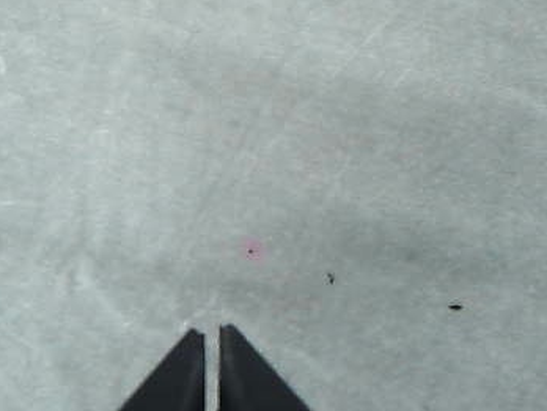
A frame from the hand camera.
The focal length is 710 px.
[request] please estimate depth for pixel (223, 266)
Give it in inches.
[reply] 12.5 inches
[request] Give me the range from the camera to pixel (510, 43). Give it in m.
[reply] 0.352 meters
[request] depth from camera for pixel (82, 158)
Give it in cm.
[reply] 33.4 centimeters
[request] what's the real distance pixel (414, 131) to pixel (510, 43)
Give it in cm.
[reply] 6.6 centimeters
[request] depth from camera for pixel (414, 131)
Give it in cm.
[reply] 33.8 centimeters
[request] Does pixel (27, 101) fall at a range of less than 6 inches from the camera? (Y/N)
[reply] N
